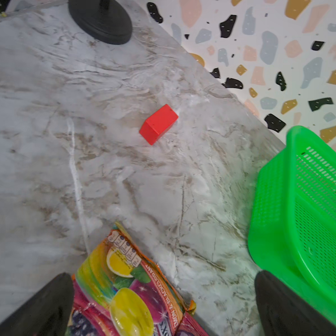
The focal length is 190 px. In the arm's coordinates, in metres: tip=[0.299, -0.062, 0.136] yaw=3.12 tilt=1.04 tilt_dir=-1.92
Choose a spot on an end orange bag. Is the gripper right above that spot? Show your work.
End orange bag: at (125, 305)
Spot straight below the gripper: (112, 282)
Offset right in the picture ≈ 0.013 m
Offset up in the picture ≈ -0.017 m
Picture right, in the arm's axes = (cos(yaw), sin(yaw)) = (cos(3.12), sin(3.12)) = (-1.000, 0.022)
Picture up, in the arm's axes = (-sin(yaw), cos(yaw)) = (-0.022, -1.000)
Move = offset right · picture right + offset up · picture up = 0.013 · (-1.000, 0.022) + (-0.017) · (-0.022, -1.000) = (-0.013, 0.017) m
Target = tip + move = (0.299, -0.062) + (-0.013, 0.017) = (0.286, -0.045) m
Distance to move = √((-0.013)² + 0.017²) = 0.021 m
Lined up (within 0.02 m)? 0.021 ≥ 0.02, so no
